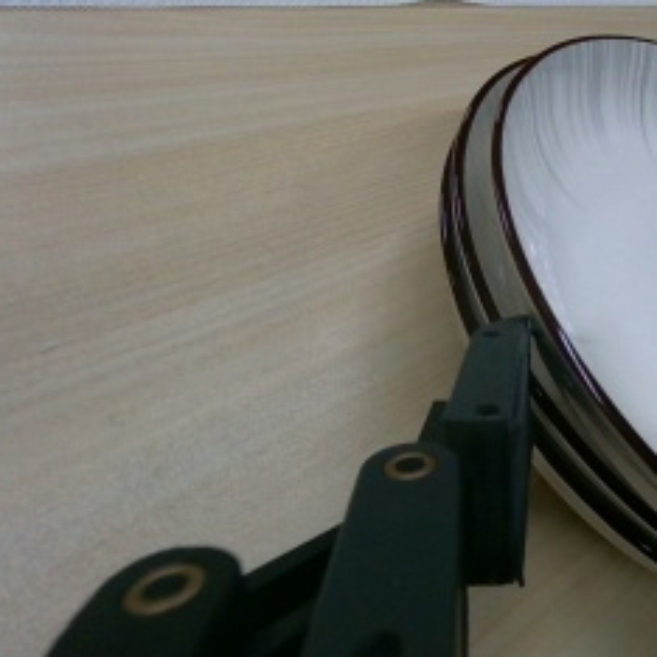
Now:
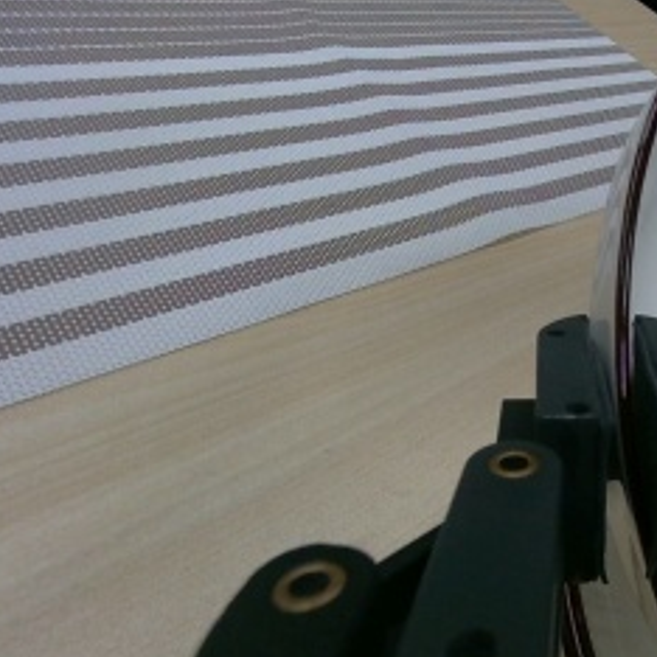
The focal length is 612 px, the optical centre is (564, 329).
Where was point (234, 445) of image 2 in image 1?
[115, 109]
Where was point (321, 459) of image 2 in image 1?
[217, 142]
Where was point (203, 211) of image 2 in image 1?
out of view
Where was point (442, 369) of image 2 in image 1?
[356, 97]
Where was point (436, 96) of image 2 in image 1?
out of view
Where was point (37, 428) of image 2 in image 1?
out of view
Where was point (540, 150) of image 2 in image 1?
out of view
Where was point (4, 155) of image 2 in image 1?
out of view
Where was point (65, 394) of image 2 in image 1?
out of view
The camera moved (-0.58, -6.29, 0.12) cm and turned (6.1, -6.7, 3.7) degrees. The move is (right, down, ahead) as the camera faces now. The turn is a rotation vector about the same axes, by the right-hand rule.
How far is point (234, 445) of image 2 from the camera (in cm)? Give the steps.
Same point in image 1: (115, 109)
Lens distortion: small
Corrected for the turn = (115, 109) rotated by (-6.1, 6.7, -3.7) degrees = (218, 217)
Shift in y = 217 − 445 = -228 px
Pixels from centre = 217 − 329 = -112 px
Depth = (focal length × move down − pixels from centre × move ahead) / shift = (612 × (-6.29) − (-112) × 0.12) / (-228) = (-3849.48 − (-13.44)) / (-228) = -3836.04 / (-228) = 16.8 cm
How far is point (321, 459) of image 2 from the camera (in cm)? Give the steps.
Same point in image 1: (217, 142)
Lens distortion: small
Corrected for the turn = (217, 142) rotated by (-6.1, 6.7, -3.7) degrees = (305, 238)
Shift in y = 238 − 459 = -221 px
Pixels from centre = 238 − 329 = -91 px
Depth = (focal length × move down − pixels from centre × move ahead) / shift = (612 × (-6.29) − (-91) × 0.12) / (-221) = (-3849.48 − (-10.92)) / (-221) = -3838.56 / (-221) = 17.4 cm
